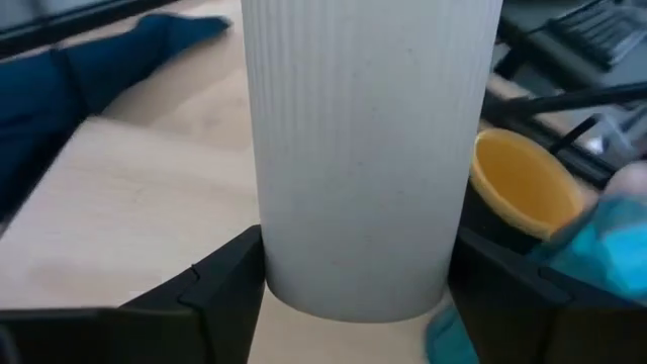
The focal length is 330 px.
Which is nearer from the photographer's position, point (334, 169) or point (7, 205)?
point (334, 169)

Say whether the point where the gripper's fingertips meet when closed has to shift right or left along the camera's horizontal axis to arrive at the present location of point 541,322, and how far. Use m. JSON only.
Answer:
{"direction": "right", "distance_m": 0.031}

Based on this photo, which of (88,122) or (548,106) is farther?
(548,106)

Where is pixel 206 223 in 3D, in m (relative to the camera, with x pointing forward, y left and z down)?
(0.258, 0.095, 0.030)

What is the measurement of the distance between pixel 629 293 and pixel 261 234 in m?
0.143

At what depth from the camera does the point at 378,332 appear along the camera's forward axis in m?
0.250

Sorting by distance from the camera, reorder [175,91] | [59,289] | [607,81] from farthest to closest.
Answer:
[607,81] > [175,91] > [59,289]

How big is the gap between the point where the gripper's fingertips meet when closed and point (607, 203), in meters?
0.132

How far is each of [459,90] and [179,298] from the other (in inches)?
2.80

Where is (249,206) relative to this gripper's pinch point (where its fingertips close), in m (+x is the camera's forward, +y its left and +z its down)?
(0.169, 0.076, -0.001)

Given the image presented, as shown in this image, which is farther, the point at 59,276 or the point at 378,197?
the point at 59,276

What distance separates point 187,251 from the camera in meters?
0.241

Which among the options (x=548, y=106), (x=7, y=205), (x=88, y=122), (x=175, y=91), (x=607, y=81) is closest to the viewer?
(x=7, y=205)

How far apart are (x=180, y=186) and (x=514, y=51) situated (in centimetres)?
75.2

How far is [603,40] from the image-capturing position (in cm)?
74.4

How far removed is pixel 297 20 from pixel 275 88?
0.015 metres

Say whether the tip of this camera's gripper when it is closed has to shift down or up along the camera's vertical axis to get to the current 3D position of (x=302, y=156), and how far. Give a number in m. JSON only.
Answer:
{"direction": "up", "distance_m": 0.026}

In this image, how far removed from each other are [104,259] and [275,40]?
0.728 feet

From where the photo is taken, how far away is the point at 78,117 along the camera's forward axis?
0.913ft

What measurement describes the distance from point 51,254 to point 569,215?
34.5 centimetres

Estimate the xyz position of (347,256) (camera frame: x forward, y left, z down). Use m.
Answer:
(0.081, -0.005, 0.018)

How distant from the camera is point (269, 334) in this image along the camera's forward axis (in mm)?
225

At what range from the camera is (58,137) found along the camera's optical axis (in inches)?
10.22

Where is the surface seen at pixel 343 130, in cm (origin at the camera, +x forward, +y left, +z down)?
(7.0, -0.4, -1.2)

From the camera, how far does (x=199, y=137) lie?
36.3 centimetres

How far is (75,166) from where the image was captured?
25.3 centimetres

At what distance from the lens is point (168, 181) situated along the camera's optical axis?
270 millimetres
